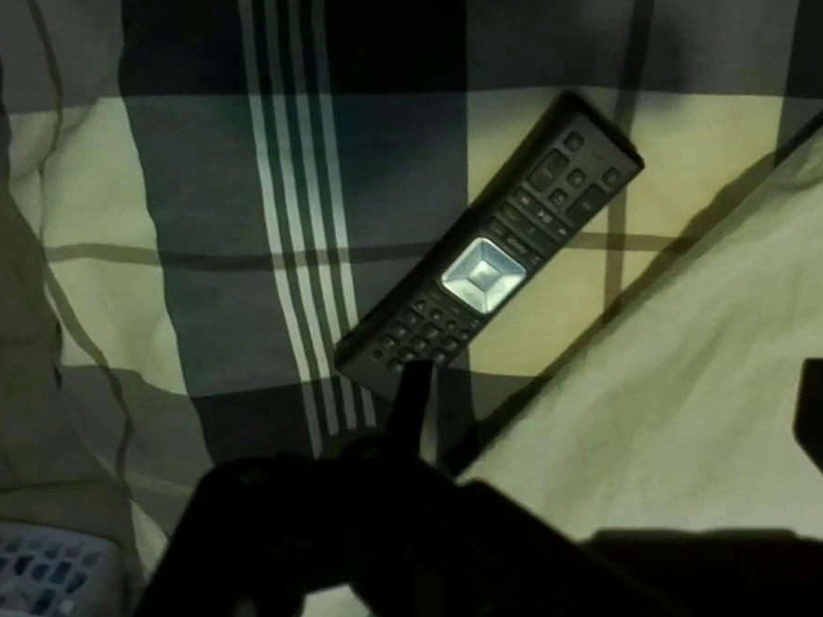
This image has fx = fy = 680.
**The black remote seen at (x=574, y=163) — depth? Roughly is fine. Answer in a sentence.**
Seen from the camera, the black remote seen at (x=574, y=163) lies at a depth of 31 centimeters.

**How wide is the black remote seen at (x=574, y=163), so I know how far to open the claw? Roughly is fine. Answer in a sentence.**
The width across the black remote seen at (x=574, y=163) works out to 5 centimeters.

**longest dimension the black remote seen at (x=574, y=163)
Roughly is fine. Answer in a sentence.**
Taking its longest dimension, the black remote seen at (x=574, y=163) measures about 19 centimeters.

